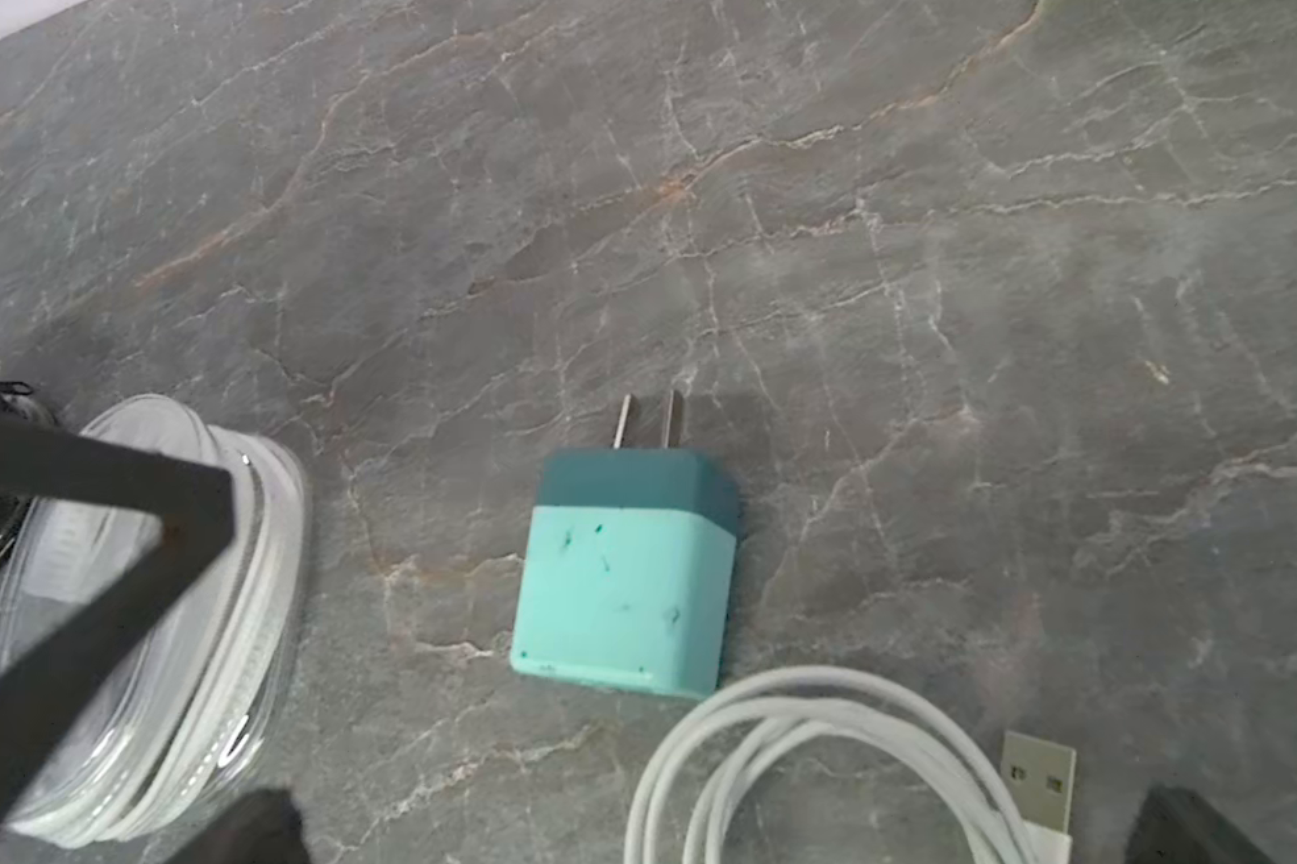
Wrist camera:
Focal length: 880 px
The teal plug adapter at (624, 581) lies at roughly 17.9 cm from the camera.
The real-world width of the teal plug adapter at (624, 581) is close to 4.5 cm.
